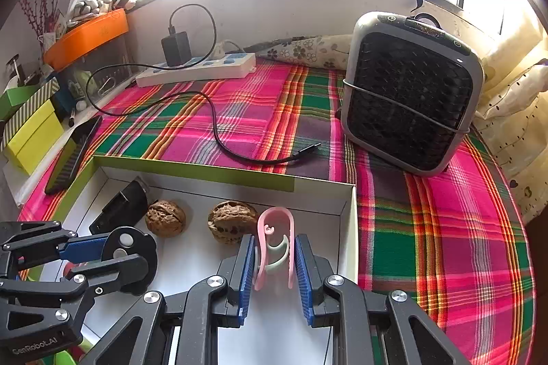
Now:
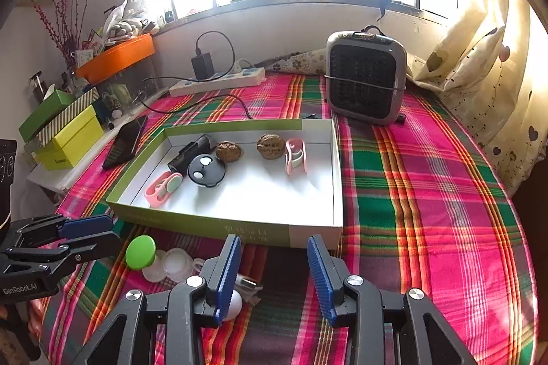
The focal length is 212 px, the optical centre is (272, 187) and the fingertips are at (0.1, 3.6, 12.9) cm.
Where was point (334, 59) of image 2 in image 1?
[366, 57]
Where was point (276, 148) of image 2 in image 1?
[238, 236]
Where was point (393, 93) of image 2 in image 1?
[454, 137]
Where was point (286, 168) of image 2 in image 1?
[254, 281]
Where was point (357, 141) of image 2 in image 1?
[384, 209]
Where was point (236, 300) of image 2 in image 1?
out of view
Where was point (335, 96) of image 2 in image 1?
[357, 120]
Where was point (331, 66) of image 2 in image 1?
[360, 67]
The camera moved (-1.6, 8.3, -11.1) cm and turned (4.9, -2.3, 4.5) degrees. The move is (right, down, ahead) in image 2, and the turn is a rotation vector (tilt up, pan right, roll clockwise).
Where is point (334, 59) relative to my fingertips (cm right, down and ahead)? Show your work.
Same point in image 1: (366, 57)
Lens distortion: large, but it mostly cancels out here
Without the rotation = (366, 57) rotated by (-4.9, 2.3, -4.5) degrees = (362, 72)
Parallax in x = 362 - 334 = 28 px
Pixels from centre = 362 - 272 = 90 px
Depth = (focal length * move right - pixels from centre * move ahead) / parallax = (212 * (-1.6) - 90 * (-11.1)) / 28 = (-339.2 - (-999)) / 28 = 659.8 / 28 = 23.6 cm
Right of the camera ≈ 8.3 cm
Down from the camera ≈ -17.1 cm
From the fingertips = (right, down, depth) - fingertips = (8.3, -17.1, 23.6) - (0.1, 3.6, 12.9) = (8.2, -20.7, 10.7) cm
If I closed now, would that point be between the fingertips? no
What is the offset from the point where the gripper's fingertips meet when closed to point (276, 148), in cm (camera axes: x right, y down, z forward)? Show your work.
Same point in image 1: (238, 236)
Lens distortion: small
Without the rotation = (238, 236) rotated by (-4.9, 2.3, -4.5) degrees = (251, 257)
Parallax in y = 257 - 148 = 109 px
Pixels from centre = 257 - 187 = 70 px
Depth = (focal length * move down - pixels from centre * move ahead) / parallax = (212 * 8.3 - 70 * (-11.1)) / 109 = (1759.6 - (-777)) / 109 = 2536.6 / 109 = 23.3 cm
Right of the camera = (x - centre x) * depth / focal length = (276 - 272) * 23.3 / 212 = 0.4 cm
Down from the camera = (y - centre y) * depth / focal length = (148 - 187) * 23.3 / 212 = -4.3 cm
From the fingertips = (right, down, depth) - fingertips = (0.4, -4.3, 23.3) - (0.1, 3.6, 12.9) = (0.3, -7.9, 10.4) cm
If I closed now, would that point be between the fingertips? no
